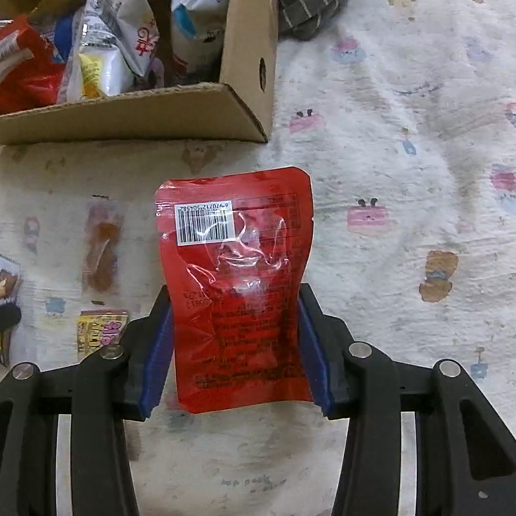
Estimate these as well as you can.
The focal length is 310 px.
### Pulling the bar toward the side edge of the photo it's farthest from: right or left?
right

### Pushing the bar away from the red pouch: right or left, camera view?
left

### For the open cardboard box at pixel [158, 116] to come late in a sideways sweep across the picture, which side should the sweep start on, left or right?
right

### To group a napkin with the open cardboard box at pixel [158, 116], which side of the photo, right or left, should it be placed on?
left

### By the rule that equal-sized things look smaller with distance, which of two equal-sized objects at these positions would seem smallest, the red pouch or the bar?
the bar

